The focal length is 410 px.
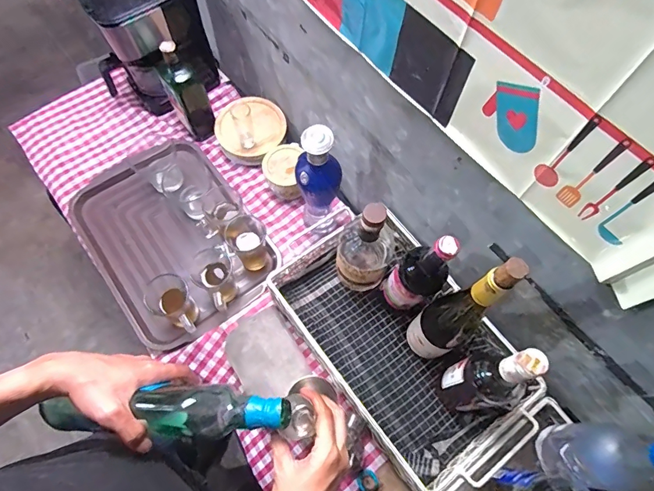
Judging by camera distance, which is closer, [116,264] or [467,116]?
[467,116]

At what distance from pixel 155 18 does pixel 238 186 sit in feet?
1.15

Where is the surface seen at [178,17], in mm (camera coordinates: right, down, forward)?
(-298, -459, 819)

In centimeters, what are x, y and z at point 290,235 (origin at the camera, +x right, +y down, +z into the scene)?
(-7.6, -2.0, 83.9)

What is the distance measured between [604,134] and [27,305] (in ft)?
5.61

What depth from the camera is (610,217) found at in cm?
38.6

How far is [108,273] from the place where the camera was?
0.83 meters

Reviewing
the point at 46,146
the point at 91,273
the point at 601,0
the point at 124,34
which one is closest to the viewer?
the point at 601,0

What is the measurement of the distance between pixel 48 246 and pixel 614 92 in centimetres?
174.3

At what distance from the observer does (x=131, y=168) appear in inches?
34.48

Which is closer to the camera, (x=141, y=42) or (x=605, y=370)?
(x=605, y=370)

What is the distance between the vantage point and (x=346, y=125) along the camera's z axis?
703 mm

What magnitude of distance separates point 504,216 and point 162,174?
2.138ft

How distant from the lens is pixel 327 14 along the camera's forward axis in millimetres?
579

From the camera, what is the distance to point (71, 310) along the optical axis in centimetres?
144.6

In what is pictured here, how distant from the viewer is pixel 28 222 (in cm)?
158.8

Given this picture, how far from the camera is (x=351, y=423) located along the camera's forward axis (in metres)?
0.63

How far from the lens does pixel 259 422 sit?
43.7 cm

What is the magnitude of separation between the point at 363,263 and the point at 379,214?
0.352 ft

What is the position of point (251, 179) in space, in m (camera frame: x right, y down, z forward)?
(-0.168, -0.147, 0.903)

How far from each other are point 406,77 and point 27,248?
1577 mm

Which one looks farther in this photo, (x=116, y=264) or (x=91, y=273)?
(x=91, y=273)

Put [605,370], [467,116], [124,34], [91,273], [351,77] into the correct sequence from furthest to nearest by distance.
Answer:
[91,273]
[124,34]
[351,77]
[605,370]
[467,116]
